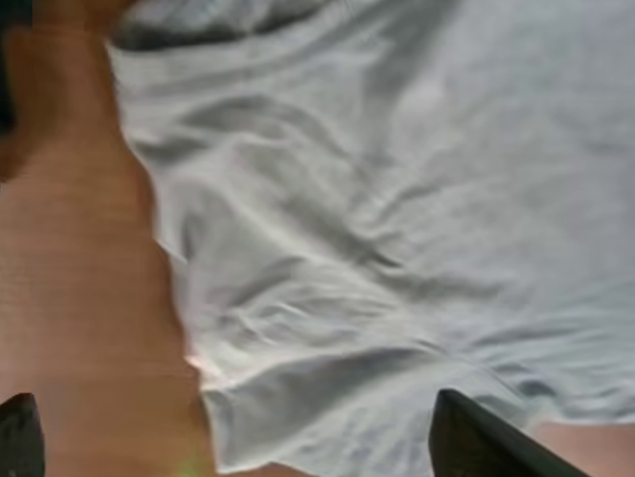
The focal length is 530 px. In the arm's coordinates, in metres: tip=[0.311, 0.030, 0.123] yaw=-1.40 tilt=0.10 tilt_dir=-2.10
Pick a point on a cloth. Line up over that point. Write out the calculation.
Cloth: at (438, 120)
Spot straight below the gripper: (215, 151)
Error right in the image ≈ 0.091 m
Error up in the image ≈ 0.011 m
Image right, in the arm's axes = (cos(yaw), sin(yaw)) = (cos(-1.40), sin(-1.40)) = (0.170, -0.985)
Image up, in the arm's axes = (-sin(yaw), cos(yaw)) = (0.985, 0.170)
Move = error right · image right + error up · image up = 0.091 · (0.170, -0.985) + 0.011 · (0.985, 0.170) = (0.026, -0.088) m
Target = tip + move = (0.311, 0.030) + (0.026, -0.088) = (0.337, -0.058) m
Length of the move = √(0.026² + (-0.088)²) = 0.092 m
Lined up before the move (within 0.02 m)? 0.092 ≥ 0.02, so no
